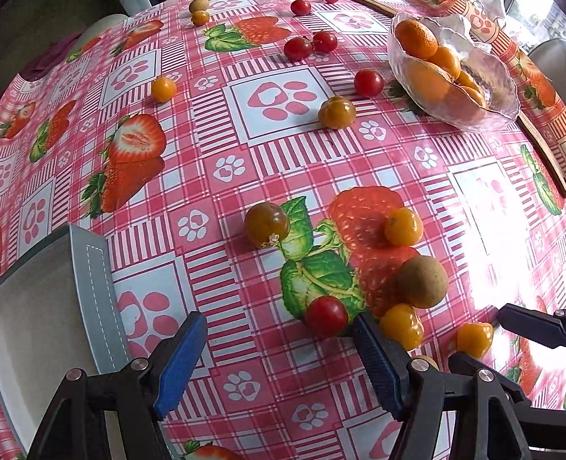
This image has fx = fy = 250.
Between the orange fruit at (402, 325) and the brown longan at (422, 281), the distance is 0.9 inches.
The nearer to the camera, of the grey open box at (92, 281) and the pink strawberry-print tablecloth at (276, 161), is the grey open box.
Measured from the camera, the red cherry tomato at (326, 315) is 4.1 inches away.
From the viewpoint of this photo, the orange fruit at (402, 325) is 3.9 inches away.
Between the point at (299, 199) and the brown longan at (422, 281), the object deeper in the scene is the point at (299, 199).
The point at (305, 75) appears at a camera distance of 6.7 inches.
